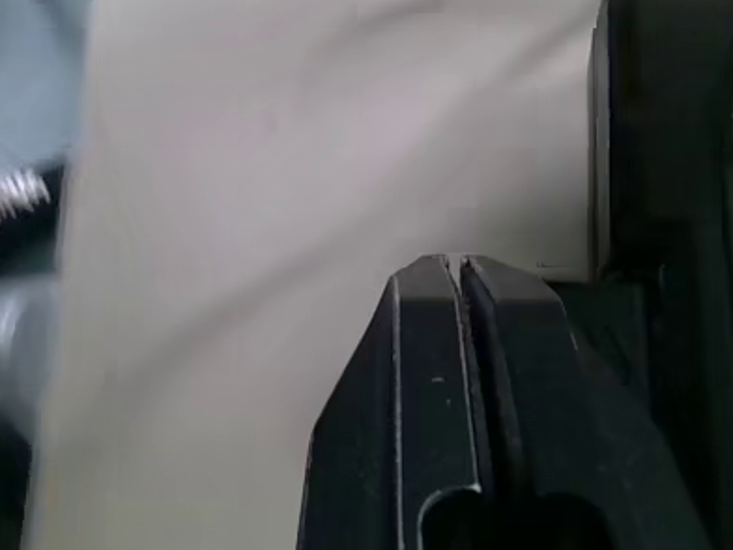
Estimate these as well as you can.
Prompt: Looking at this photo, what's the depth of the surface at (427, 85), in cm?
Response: I'd say 19.0 cm.

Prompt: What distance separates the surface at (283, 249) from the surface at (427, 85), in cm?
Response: Somewhere around 5.8 cm.

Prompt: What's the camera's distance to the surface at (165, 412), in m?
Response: The camera is 0.159 m from the surface at (165, 412).

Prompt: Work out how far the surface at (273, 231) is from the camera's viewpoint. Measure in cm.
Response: I'd estimate 17.6 cm.

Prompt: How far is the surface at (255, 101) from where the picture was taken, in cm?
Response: Depth: 19.4 cm.

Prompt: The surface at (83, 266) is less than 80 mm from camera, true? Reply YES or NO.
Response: NO

